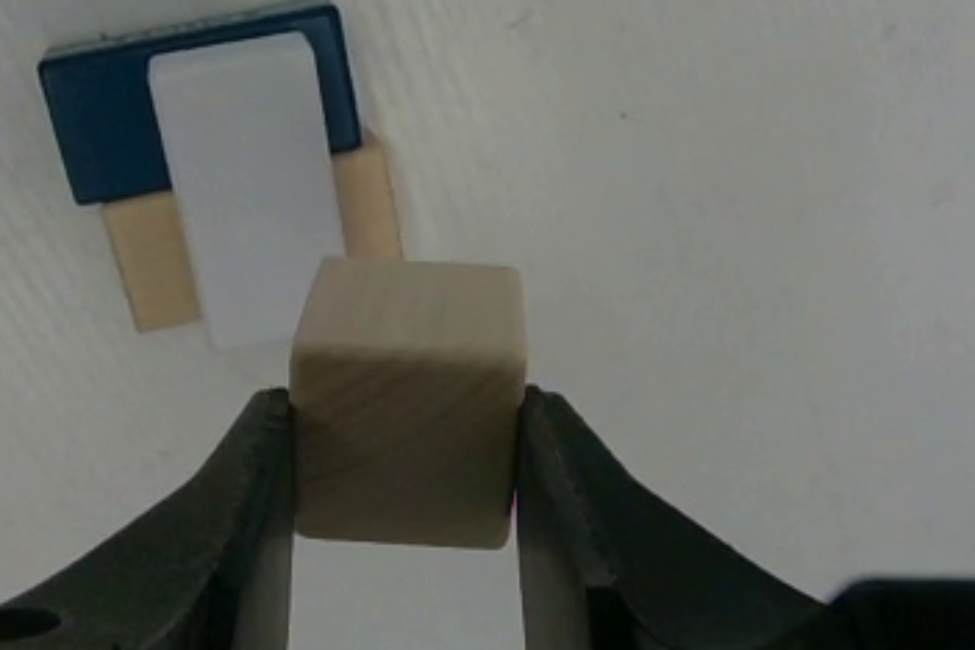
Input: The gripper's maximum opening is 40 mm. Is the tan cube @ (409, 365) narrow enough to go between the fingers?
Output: Yes
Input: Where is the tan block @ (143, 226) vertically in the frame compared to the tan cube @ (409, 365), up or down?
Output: Up
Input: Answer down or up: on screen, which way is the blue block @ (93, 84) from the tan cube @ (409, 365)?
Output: Up
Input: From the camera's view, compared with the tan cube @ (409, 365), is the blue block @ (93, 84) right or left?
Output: Left
